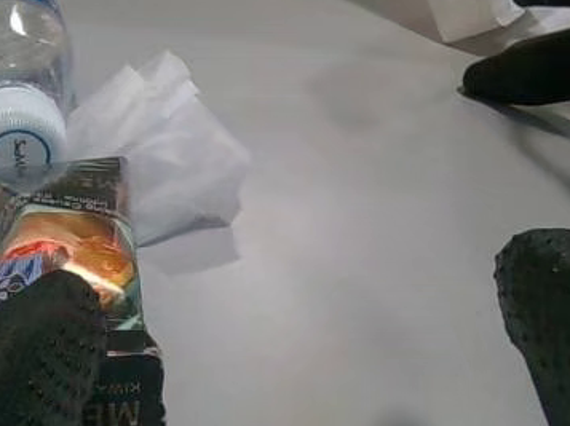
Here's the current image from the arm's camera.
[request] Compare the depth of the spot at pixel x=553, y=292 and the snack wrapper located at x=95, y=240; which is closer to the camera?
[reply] spot at pixel x=553, y=292
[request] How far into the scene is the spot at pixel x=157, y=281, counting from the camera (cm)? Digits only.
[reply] 19.3
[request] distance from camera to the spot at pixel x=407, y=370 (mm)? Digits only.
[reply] 180
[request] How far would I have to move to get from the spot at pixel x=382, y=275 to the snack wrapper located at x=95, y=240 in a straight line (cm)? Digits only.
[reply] 9.2
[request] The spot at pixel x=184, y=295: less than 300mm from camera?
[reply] Yes
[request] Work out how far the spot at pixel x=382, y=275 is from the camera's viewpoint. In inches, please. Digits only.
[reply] 8.1
